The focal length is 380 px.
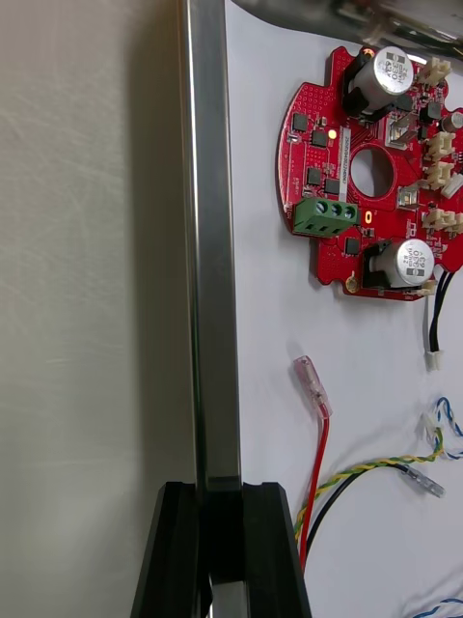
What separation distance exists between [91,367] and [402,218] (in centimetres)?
14.6

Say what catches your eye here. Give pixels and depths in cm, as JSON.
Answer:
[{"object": "circuit board", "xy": [371, 183], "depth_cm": 17.1}]

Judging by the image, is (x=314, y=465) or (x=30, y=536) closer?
(x=30, y=536)

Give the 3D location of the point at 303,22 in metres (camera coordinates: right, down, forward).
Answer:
(0.033, -0.118, 0.155)

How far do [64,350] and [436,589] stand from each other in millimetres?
217

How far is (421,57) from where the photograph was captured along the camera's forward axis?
18.2cm

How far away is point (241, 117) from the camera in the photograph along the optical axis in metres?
0.149

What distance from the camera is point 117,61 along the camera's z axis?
0.132 m

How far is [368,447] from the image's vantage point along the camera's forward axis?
0.568ft

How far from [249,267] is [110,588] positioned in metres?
0.129

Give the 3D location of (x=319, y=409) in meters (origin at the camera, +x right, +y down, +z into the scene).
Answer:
(0.041, 0.043, 0.162)

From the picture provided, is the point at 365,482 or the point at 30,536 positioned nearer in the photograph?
the point at 30,536

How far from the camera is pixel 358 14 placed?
15.7 centimetres

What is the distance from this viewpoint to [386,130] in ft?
0.548

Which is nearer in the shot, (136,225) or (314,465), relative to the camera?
(136,225)

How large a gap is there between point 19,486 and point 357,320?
14.5 cm

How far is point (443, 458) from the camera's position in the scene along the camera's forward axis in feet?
0.629

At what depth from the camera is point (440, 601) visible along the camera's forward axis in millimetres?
193
